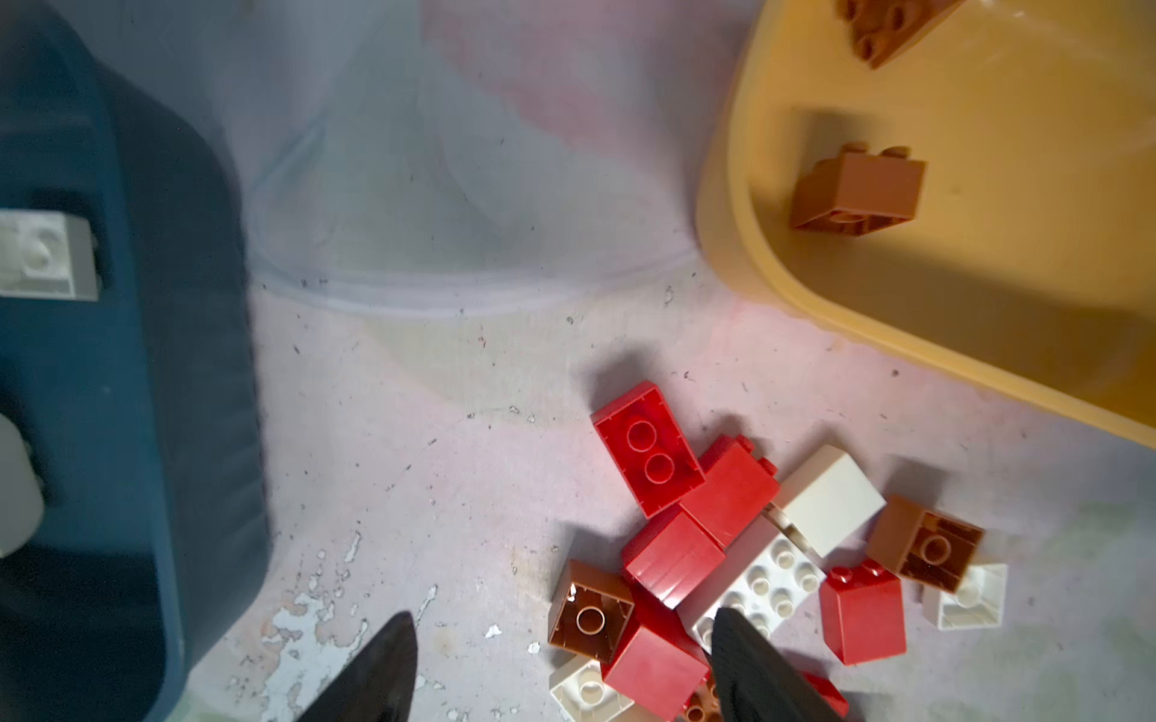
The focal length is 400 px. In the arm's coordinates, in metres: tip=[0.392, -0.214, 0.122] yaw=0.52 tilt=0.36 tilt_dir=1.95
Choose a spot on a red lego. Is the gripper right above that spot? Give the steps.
Red lego: at (636, 425)
Where the gripper would land: (554, 467)
Gap right in the image ≈ 0.036 m
Gap up in the image ≈ 0.023 m
Image right, in the arm's axes = (cos(yaw), sin(yaw)) = (cos(0.52), sin(0.52)) = (0.868, 0.497)
Image up, in the arm's axes = (-sin(yaw), cos(yaw)) = (-0.497, 0.868)
Move = gap right × image right + gap up × image up = 0.036 × (0.868, 0.497) + 0.023 × (-0.497, 0.868) = (0.020, 0.038) m
New position = tip + move = (0.392, -0.214) + (0.020, 0.038) = (0.412, -0.176) m
Length of the move = √(0.020² + 0.038²) = 0.043 m
Lined up (within 0.02 m)? 0.043 ≥ 0.02, so no
